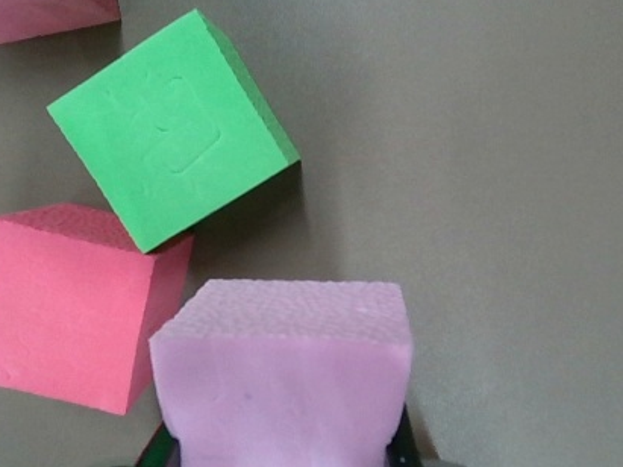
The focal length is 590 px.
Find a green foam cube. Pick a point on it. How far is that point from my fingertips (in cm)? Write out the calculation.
Where the fingertips would meet: pixel (287, 453), depth ≈ 16.4 cm
Green foam cube: pixel (172, 129), depth ≈ 19.8 cm
Ahead = object depth − fingertip depth = 19.8 − 16.4 = 3.4 cm
Right of the fingertips ≈ -4.1 cm
Down from the fingertips ≈ -9.6 cm
Straight-line distance = √(ahead² + right² + down²) = √(3.4² + (-4.1)² + (-9.6)²) = 11.0 cm
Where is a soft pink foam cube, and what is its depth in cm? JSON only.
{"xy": [284, 375], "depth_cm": 13.1}
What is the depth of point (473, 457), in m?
0.279
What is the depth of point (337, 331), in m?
0.135
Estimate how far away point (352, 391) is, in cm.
13.2
